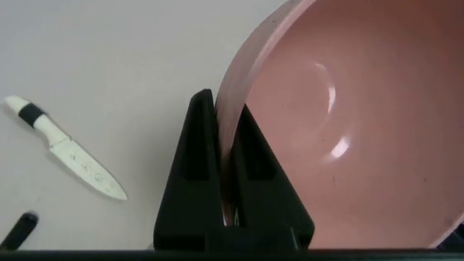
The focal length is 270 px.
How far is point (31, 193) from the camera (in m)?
0.31
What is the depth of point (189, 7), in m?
0.52
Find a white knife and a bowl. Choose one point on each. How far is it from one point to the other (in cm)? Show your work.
White knife: pixel (66, 147), depth ≈ 33.5 cm
Bowl: pixel (348, 121), depth ≈ 15.6 cm
Difference across the image ≈ 25.3 cm
Depth difference = 33.5 − 15.6 = 17.9 cm
Total distance = √(difference across the image² + depth difference²) = √(25.3² + 17.9²) = 31.0 cm
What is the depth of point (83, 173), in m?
0.32
